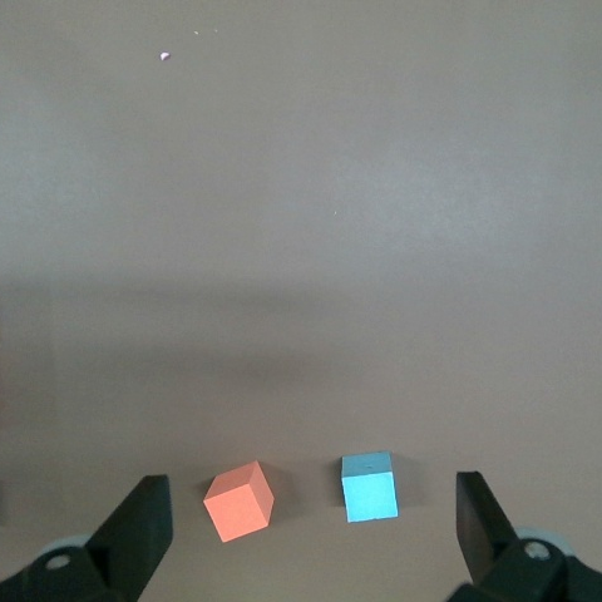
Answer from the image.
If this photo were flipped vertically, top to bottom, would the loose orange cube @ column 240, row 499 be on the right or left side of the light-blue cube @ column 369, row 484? left
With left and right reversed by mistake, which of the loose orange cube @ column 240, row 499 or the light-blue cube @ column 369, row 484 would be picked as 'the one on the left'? the light-blue cube
